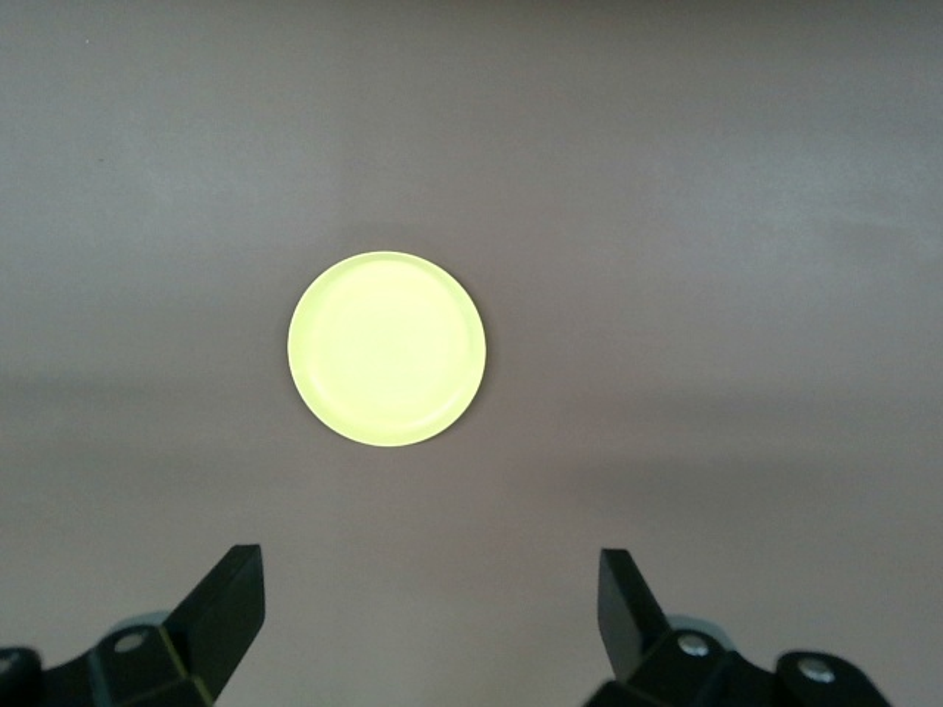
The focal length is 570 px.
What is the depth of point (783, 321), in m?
0.555
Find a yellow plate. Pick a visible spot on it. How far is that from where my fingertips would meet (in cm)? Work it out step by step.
Where the fingertips would meet: at (437, 563), depth ~ 16.4 cm
Yellow plate: at (385, 332), depth ~ 54.5 cm
Ahead = object depth - fingertip depth = 54.5 - 16.4 = 38.1 cm
Right of the fingertips ~ -7.5 cm
Down from the fingertips ~ -8.2 cm
Total distance = sqrt(ahead**2 + right**2 + down**2) = sqrt(38.1**2 + (-7.5)**2 + (-8.2)**2) = 39.7 cm
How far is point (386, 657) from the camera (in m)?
0.601
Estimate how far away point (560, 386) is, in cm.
56.0
